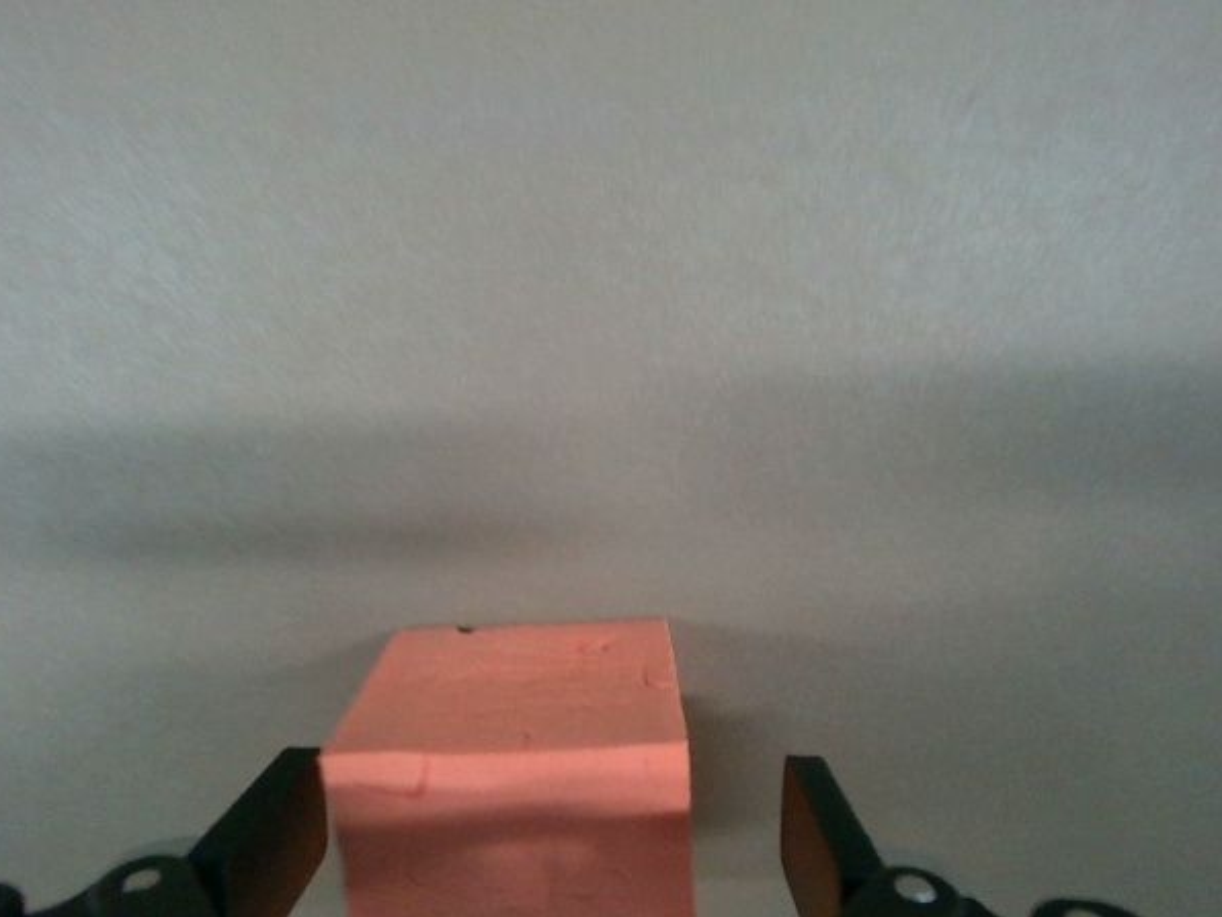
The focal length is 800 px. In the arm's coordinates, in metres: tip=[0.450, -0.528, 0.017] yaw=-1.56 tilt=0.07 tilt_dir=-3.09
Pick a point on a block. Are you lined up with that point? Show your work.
Block: at (505, 768)
Where the gripper would land: (555, 801)
Error right in the picture ~ -0.006 m
Error up in the picture ~ 0.025 m
Picture right, in the arm's axes = (cos(yaw), sin(yaw)) = (cos(-1.56), sin(-1.56)) = (0.011, -1.000)
Picture up, in the arm's axes = (-sin(yaw), cos(yaw)) = (1.000, 0.011)
Move = error right * picture right + error up * picture up = -0.006 * (0.011, -1.000) + 0.025 * (1.000, 0.011) = (0.025, 0.006) m
Target = tip + move = (0.450, -0.528) + (0.025, 0.006) = (0.475, -0.522) m
Distance to move = sqrt(0.025**2 + 0.006**2) = 0.026 m
Lined up (within 0.02 m)? 0.026 >= 0.02, so no
